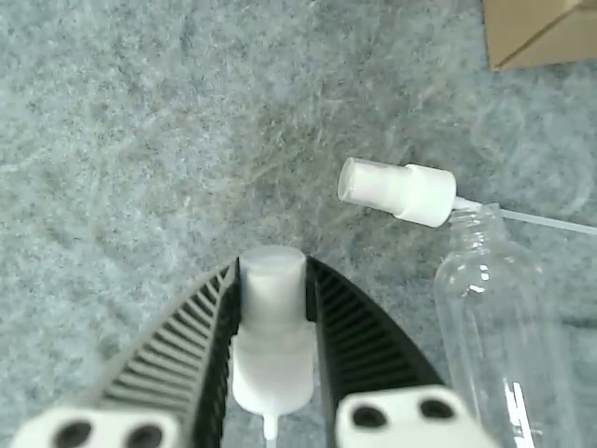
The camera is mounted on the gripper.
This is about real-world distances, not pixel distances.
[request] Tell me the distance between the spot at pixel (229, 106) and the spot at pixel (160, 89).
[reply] ~3.2 cm
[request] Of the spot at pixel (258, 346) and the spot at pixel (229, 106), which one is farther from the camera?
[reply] the spot at pixel (229, 106)
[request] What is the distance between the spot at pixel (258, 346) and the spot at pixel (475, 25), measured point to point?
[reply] ~16.3 cm
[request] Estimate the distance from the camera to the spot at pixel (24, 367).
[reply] ~18.4 cm
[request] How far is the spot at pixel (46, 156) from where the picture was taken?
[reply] ~18.9 cm
